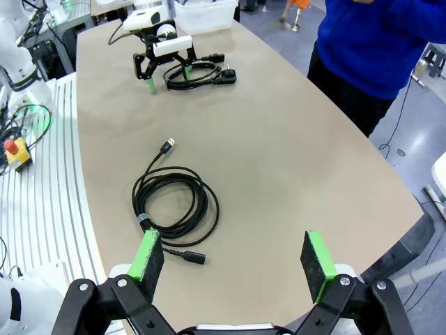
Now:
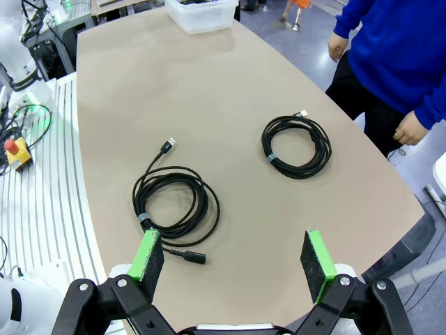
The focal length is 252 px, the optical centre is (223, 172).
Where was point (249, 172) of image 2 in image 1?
[249, 172]
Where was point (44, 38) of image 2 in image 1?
[44, 38]
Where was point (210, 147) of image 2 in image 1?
[209, 147]
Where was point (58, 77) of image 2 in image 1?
[57, 78]
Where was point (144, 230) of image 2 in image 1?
[144, 230]
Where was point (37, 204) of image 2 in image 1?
[37, 204]
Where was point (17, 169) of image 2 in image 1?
[17, 169]
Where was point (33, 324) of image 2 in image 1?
[33, 323]
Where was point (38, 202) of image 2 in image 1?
[38, 202]
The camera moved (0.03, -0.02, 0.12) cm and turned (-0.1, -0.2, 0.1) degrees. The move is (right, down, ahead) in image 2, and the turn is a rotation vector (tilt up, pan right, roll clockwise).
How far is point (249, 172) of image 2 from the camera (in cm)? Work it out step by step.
In image 1: (249, 172)
Lens distortion: small
With the camera's turn undone = (249, 172) rotated by (0.1, 0.2, -0.1) degrees = (250, 172)
Parallax in x = 250 - 249 = 1 px, too small to triangulate
Depth ≈ 46.0 cm
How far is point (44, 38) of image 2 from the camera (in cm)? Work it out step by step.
In image 1: (44, 38)
Lens distortion: too large to triangulate
Depth ≈ 132.2 cm
